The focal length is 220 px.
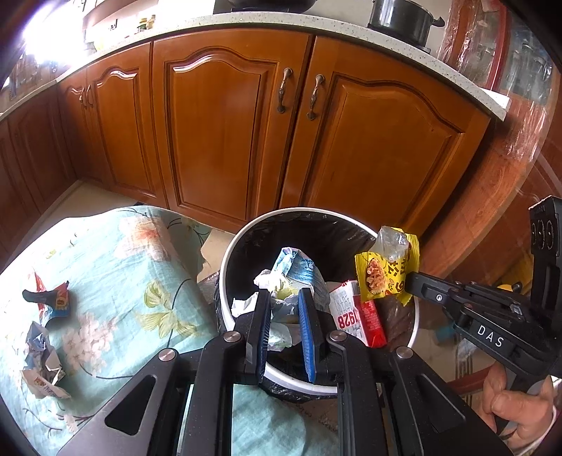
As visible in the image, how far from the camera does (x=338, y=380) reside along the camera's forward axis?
6.2 centimetres

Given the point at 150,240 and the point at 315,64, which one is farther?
the point at 315,64

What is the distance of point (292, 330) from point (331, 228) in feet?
0.492

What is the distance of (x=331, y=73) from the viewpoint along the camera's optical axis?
337 mm

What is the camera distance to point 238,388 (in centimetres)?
14.3

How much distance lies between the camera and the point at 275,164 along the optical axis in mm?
534

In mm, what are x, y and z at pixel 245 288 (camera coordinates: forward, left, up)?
(212, 38, -49)

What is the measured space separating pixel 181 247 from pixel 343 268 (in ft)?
0.805

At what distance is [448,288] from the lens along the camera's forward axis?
5.18 inches

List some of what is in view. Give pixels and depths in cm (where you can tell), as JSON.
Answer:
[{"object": "yellow packet", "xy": [384, 274], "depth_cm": 16.0}, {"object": "teal flowered tablecloth", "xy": [116, 266], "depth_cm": 18.5}, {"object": "white trash bin", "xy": [242, 245], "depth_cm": 20.5}, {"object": "pot", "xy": [403, 15]}]

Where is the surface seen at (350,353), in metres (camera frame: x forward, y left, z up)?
(0.067, -0.023, -0.040)

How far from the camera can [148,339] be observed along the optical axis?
147 mm

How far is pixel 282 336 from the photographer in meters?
0.125

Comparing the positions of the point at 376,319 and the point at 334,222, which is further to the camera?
the point at 334,222

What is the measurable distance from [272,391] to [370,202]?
50.5 centimetres

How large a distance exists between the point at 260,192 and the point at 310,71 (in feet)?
1.173

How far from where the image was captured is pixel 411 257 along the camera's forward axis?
6.00 inches
